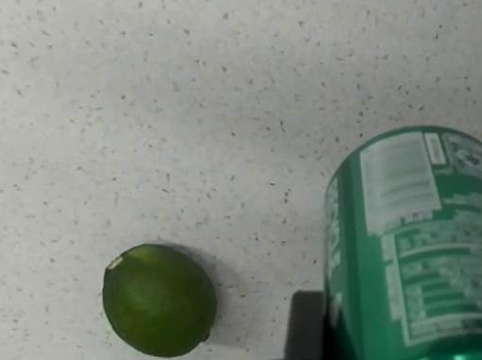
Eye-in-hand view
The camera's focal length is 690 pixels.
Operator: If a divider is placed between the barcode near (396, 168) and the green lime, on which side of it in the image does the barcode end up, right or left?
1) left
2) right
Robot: 2
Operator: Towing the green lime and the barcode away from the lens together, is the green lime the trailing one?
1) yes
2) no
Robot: 2
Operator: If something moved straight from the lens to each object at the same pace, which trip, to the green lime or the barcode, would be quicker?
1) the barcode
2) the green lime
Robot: 1
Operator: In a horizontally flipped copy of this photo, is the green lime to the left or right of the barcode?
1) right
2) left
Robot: 1
